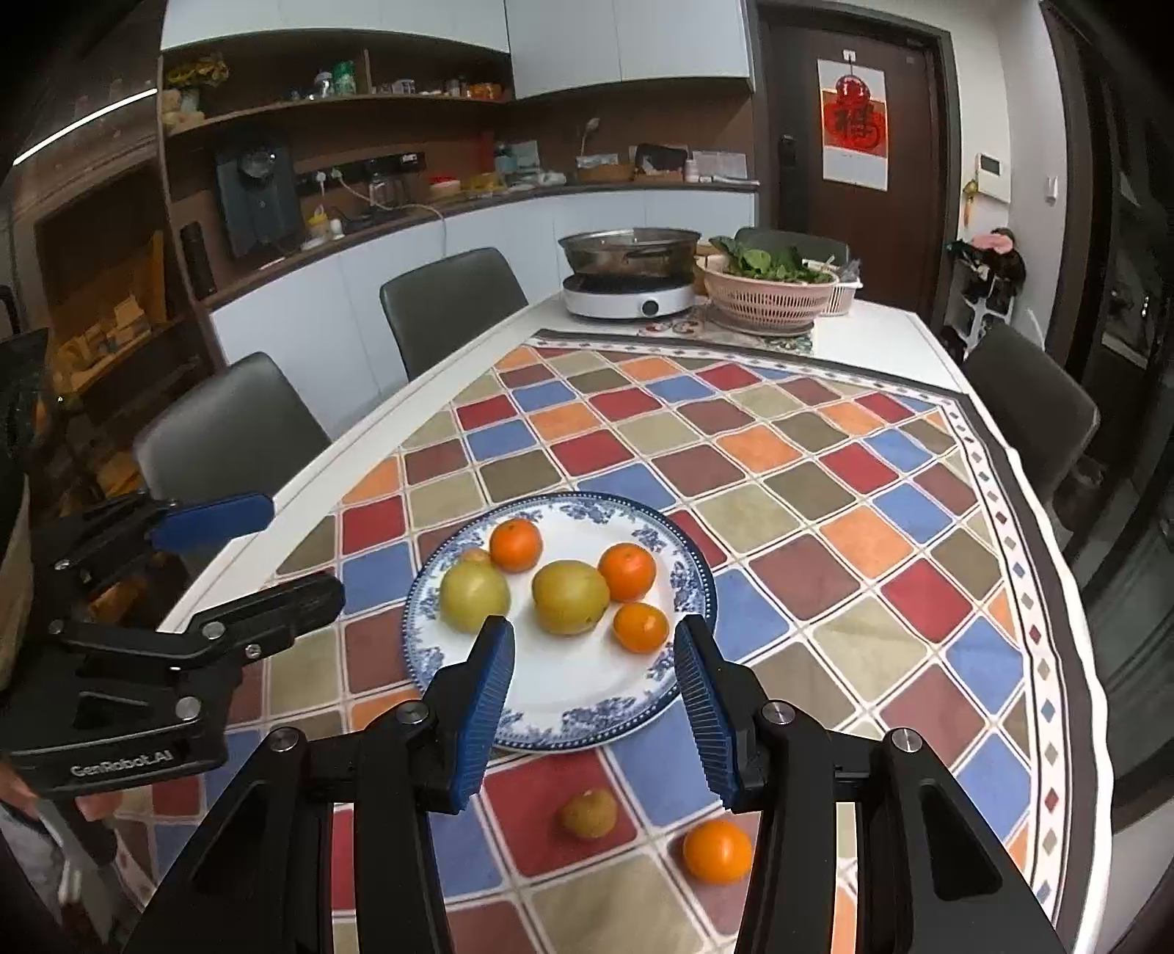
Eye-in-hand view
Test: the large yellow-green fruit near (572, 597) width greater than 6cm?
no
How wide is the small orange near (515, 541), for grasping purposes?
4.0cm
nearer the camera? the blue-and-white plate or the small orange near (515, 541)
the blue-and-white plate
